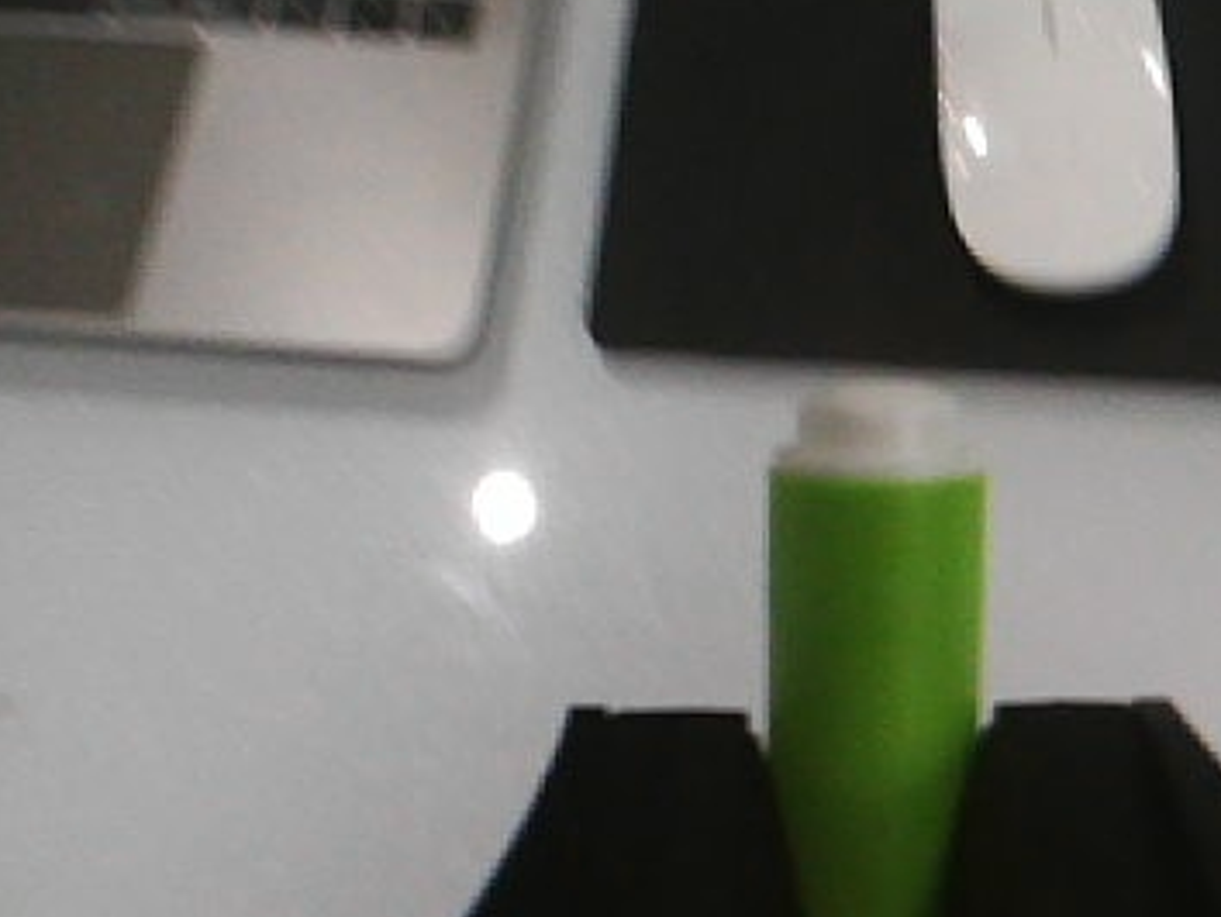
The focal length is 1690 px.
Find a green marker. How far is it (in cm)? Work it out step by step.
Pixel: (874, 491)
Endpoints: (784, 815), (953, 815)
Size in the image = 953 - 784 = 169 px
Real size ~ 1.1 cm
Distance from the camera = focal length * real size / size in the image = 1690 * 1.1 / 169 = 11.0 cm
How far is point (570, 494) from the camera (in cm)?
40.1
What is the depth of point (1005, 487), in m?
0.401
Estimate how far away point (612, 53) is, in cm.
47.2
